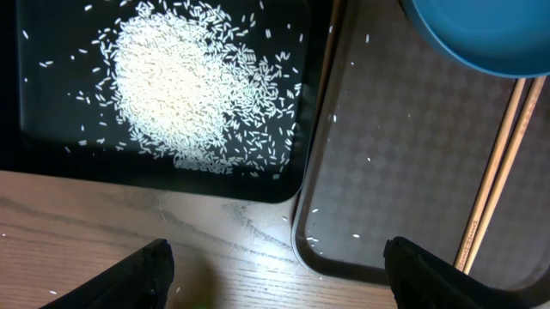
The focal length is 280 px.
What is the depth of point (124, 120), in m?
0.25
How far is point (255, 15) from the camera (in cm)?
23.9
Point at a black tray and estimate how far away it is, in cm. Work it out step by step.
Location: (400, 154)
Edges: (317, 128), (483, 168)
Size in pixels = √((483 - 317)² + (168 - 128)²) = 171 px
Physical size ≈ 17.2 cm
Distance from the camera = focal length × physical size / size in pixels = 280 × 17.2 / 171 = 28.2 cm
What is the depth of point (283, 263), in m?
0.29
